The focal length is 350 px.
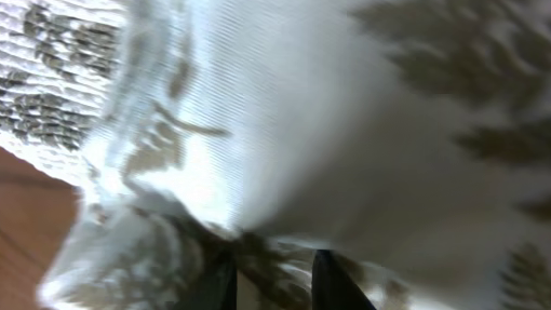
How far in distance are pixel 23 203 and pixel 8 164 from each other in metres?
0.026

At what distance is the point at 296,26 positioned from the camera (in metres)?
0.095

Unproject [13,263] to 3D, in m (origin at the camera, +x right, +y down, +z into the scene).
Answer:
(-0.182, 0.075, 0.241)

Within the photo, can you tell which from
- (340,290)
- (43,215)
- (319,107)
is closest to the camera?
(340,290)

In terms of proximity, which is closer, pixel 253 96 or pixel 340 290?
pixel 340 290

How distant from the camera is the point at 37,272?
234 millimetres

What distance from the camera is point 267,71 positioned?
0.099m

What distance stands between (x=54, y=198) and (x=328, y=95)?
0.184 m

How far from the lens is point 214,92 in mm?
103

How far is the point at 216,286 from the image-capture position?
7.3 centimetres

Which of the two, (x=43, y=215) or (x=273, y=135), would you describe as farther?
(x=43, y=215)

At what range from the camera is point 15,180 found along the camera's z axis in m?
0.212

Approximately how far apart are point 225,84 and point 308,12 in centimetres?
3.1

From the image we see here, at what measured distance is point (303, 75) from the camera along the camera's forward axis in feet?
0.318

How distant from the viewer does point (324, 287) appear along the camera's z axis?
2.93 inches

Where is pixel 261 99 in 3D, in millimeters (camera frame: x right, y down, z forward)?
(-4, -16, 101)

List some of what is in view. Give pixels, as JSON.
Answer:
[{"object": "fabric", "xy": [365, 84]}]

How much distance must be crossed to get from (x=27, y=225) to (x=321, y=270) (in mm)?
219
